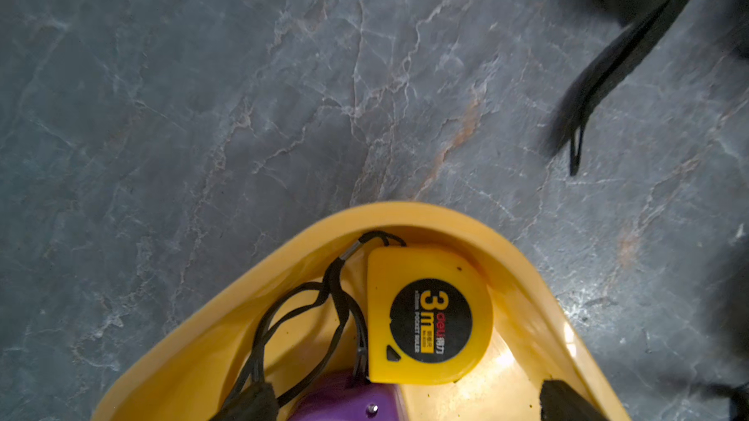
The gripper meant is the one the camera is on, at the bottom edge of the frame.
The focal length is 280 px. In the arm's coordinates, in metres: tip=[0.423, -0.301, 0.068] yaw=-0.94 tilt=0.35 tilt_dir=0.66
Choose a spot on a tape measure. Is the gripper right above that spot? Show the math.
Tape measure: pixel (430, 309)
Where the gripper would land: (401, 357)
Error right in the image ≈ 0.013 m
Error up in the image ≈ 0.021 m
Image right, in the arm's axes = (cos(yaw), sin(yaw)) = (cos(-0.94), sin(-0.94)) = (0.590, -0.808)
Image up, in the arm's axes = (-sin(yaw), cos(yaw)) = (0.808, 0.590)
Move = error right × image right + error up × image up = 0.013 × (0.590, -0.808) + 0.021 × (0.808, 0.590) = (0.025, 0.002) m
Target = tip + move = (0.423, -0.301) + (0.025, 0.002) = (0.448, -0.299) m
Distance to move = √(0.025² + 0.002²) = 0.025 m
Lined up (within 0.02 m)? 0.025 ≥ 0.02, so no
